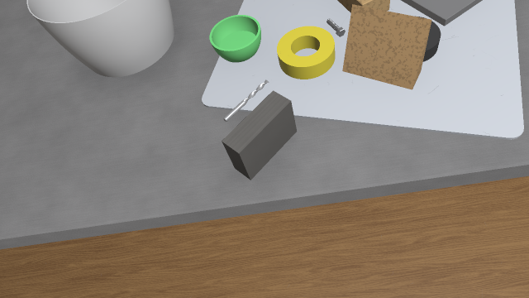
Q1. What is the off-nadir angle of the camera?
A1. 34 degrees

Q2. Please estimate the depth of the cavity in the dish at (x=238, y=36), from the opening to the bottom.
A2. 1.9 cm

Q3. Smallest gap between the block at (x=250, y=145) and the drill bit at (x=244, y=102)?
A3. 4.3 cm

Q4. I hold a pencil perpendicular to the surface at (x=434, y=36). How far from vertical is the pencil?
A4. 1 degree

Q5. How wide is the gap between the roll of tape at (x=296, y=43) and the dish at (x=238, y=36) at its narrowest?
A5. 2.3 cm

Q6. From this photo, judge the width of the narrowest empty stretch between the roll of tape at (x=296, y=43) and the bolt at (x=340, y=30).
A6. 1.4 cm

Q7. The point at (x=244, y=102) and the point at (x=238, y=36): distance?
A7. 10.4 cm

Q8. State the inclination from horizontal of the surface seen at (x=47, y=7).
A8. 85 degrees

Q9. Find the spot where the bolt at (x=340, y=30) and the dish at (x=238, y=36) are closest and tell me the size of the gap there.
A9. 7.9 cm

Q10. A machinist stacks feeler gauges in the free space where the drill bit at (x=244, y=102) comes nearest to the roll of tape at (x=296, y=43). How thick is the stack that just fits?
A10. 2.2 cm

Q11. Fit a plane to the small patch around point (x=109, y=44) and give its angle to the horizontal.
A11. 83 degrees

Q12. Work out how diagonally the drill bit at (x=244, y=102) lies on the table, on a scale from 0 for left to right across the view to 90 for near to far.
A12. 46 degrees

